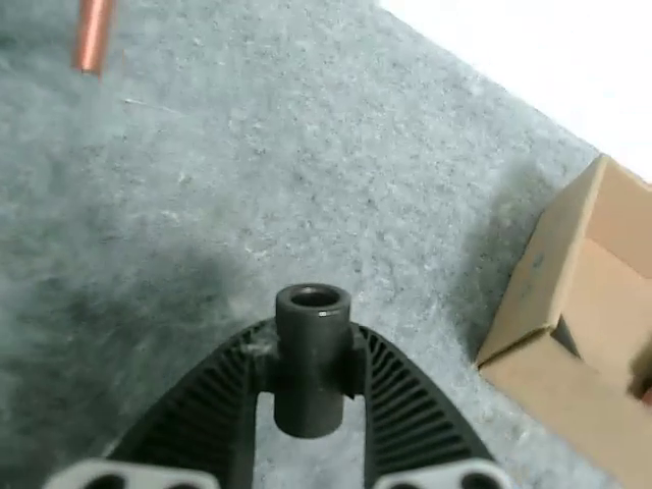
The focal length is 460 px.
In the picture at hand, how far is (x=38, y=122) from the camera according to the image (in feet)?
0.679

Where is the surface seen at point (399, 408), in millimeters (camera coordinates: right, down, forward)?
(12, 33, 93)

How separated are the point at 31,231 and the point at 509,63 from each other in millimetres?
357

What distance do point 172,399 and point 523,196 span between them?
280mm

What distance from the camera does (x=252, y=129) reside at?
0.254 metres

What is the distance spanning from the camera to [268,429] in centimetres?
17.1

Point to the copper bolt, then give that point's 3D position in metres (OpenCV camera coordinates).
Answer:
[93,35], at (-0.070, -0.060, 0.131)

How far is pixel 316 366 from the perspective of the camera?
0.108m

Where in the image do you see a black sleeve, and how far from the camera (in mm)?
[313, 347], 107 mm

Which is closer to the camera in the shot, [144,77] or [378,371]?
[378,371]

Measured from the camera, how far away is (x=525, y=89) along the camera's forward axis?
1.263 feet

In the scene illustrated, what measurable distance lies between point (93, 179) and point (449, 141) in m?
0.221

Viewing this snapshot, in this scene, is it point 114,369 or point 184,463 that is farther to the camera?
point 114,369

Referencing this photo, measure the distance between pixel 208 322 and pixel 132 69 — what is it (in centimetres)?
15.0

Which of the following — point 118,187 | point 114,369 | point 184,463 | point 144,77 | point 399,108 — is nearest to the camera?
point 184,463

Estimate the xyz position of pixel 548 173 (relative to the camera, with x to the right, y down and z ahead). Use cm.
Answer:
(15.4, -5.2, 33.8)

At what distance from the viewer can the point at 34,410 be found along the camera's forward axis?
0.149 m

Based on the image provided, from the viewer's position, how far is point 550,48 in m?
0.357

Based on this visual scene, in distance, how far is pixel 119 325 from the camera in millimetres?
172
